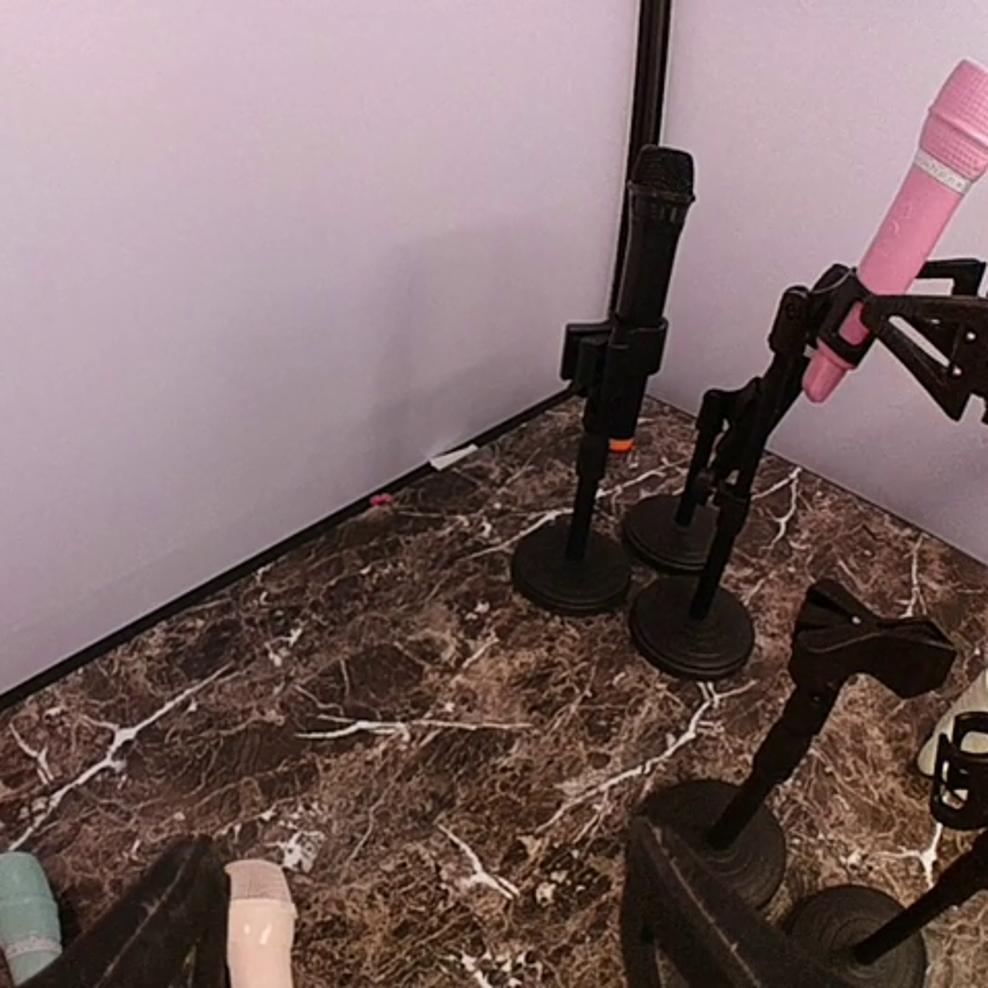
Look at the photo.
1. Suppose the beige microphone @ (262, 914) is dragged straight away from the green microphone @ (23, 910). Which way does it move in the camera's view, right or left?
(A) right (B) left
(A) right
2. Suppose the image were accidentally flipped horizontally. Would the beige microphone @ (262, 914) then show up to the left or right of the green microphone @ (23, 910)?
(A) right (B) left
(B) left
